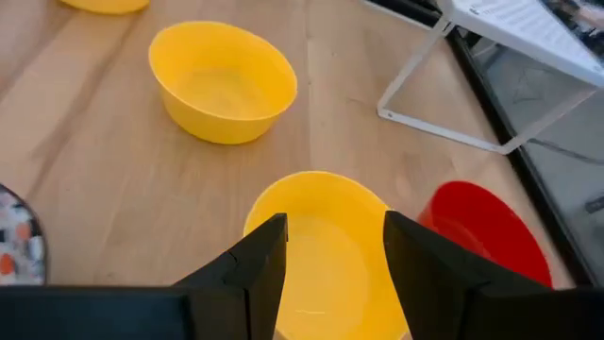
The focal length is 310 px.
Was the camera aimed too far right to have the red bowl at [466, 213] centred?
no
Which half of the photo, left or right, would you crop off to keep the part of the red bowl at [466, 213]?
left
